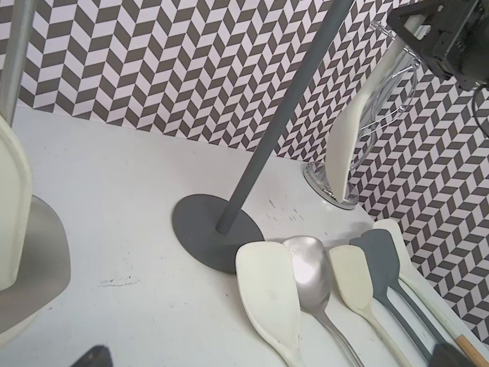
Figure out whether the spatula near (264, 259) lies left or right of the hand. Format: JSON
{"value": "right"}
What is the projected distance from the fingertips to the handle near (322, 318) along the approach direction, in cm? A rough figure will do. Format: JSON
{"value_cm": 23}
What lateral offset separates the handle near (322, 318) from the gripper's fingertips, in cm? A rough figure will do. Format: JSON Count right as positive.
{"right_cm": 9}
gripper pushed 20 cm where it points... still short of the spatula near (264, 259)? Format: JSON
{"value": true}
